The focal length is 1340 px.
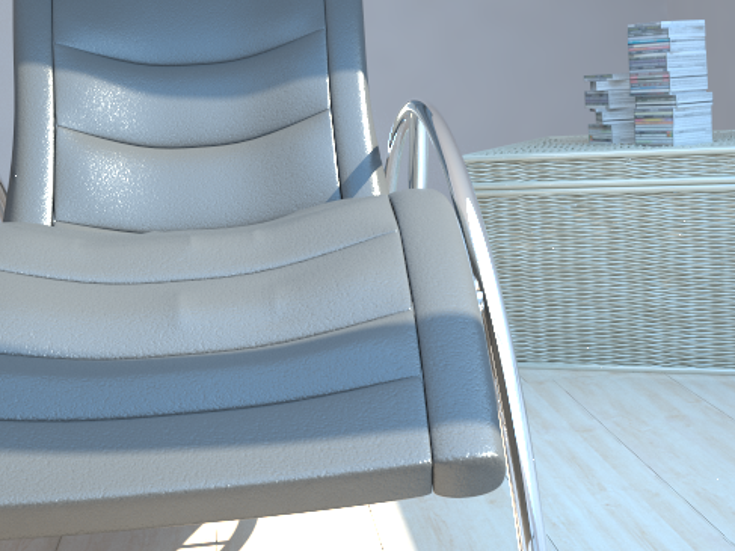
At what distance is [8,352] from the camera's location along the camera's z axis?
146 centimetres

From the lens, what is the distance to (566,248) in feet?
10.2

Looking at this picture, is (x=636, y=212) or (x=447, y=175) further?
(x=636, y=212)

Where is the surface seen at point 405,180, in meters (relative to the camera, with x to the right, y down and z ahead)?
(0.15, -0.38, 5.29)

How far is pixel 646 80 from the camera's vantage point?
10.3 ft

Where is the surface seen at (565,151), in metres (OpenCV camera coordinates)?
(0.47, -0.29, 3.16)

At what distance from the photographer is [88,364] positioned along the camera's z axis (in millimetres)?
1445

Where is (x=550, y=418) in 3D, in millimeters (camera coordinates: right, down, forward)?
(370, 289, 2726)

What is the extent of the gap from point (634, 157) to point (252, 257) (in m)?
1.57

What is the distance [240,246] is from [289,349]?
27cm

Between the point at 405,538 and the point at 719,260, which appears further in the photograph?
the point at 719,260

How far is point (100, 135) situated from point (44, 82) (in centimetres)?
15

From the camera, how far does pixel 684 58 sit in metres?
3.11

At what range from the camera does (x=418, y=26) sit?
17.1 ft

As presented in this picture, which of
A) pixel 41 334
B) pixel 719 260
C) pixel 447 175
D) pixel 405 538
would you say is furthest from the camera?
pixel 719 260

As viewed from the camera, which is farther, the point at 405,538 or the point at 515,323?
the point at 515,323

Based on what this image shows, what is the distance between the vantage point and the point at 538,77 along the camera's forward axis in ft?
17.3

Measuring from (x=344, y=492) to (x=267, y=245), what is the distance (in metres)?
0.48

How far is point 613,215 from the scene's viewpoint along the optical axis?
10.00 feet

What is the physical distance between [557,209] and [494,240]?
0.17 m

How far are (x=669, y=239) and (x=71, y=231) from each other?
1.62 metres

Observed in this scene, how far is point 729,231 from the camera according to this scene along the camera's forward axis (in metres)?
2.95

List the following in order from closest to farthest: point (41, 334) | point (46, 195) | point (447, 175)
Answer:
point (41, 334), point (447, 175), point (46, 195)
